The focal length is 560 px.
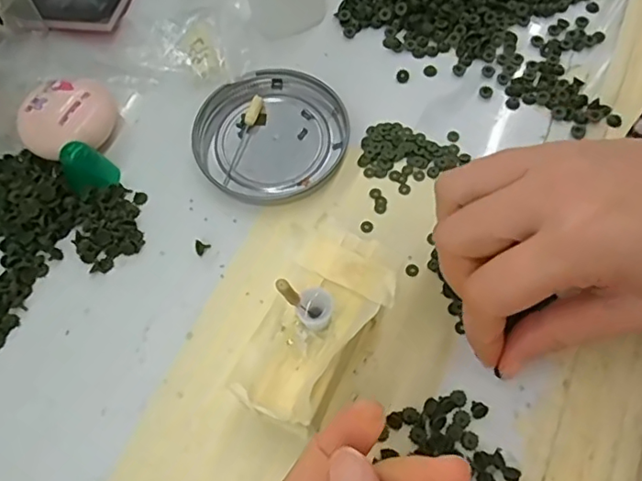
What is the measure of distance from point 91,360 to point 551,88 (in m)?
0.268

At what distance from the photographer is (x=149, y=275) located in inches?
10.65

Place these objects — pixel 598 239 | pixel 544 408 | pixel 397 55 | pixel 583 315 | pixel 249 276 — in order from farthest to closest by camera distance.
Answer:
pixel 397 55 → pixel 249 276 → pixel 544 408 → pixel 583 315 → pixel 598 239

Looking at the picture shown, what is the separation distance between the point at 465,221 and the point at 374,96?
117mm

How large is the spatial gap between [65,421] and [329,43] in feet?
0.782

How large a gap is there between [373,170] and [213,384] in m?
0.130

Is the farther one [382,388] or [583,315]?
[382,388]

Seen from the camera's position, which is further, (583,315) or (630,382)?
(630,382)

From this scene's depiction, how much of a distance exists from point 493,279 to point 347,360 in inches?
3.09

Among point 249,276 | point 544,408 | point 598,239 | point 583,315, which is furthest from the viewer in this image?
point 249,276

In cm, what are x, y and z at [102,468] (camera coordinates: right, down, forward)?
(-9.1, 9.5, 23.5)

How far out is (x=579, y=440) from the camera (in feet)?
0.754

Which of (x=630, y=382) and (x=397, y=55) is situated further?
(x=397, y=55)

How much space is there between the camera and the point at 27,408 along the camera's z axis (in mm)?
249

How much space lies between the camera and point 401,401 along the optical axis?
0.789 feet

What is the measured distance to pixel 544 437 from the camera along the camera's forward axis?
231 mm

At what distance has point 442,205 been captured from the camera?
0.228 metres

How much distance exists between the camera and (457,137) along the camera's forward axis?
293 millimetres

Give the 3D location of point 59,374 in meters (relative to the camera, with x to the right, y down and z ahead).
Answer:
(-0.118, 0.060, 0.253)

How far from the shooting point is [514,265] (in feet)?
0.651

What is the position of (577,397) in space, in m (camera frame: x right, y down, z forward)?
(0.108, 0.066, 0.237)

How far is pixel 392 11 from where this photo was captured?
323 millimetres

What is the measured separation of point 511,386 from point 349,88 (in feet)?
0.577
